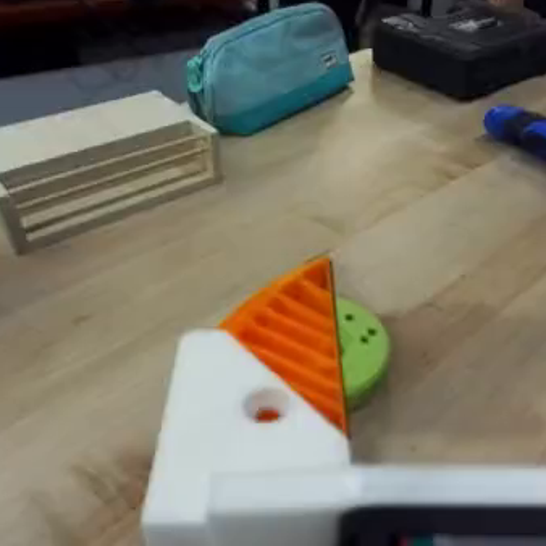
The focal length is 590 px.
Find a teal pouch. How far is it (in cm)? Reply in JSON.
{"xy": [270, 63], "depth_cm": 63.2}
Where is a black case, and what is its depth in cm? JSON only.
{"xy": [467, 44], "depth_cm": 71.9}
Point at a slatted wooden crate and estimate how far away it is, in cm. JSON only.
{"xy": [89, 162], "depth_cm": 48.5}
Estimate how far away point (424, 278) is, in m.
0.455
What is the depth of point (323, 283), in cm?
17.2
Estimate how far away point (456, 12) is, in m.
0.826
